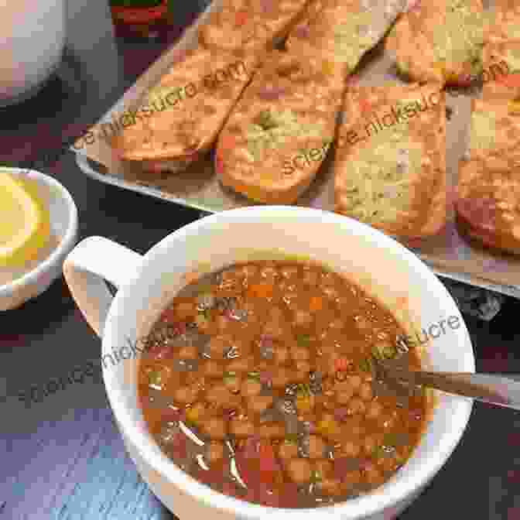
(1) how far away is the mug handle at (95, 274) from the camera in this shot
A) 8.5 cm B) 67.9 cm C) 33.9 cm D) 16.9 cm
Solution: C)
(2) Give me the depth of pixel (419, 186).
A) 49.3 cm B) 103.9 cm C) 71.6 cm
Solution: A)
(3) camera to pixel (278, 376) distance pls
A) 17.5 cm B) 33.8 cm
Solution: B)
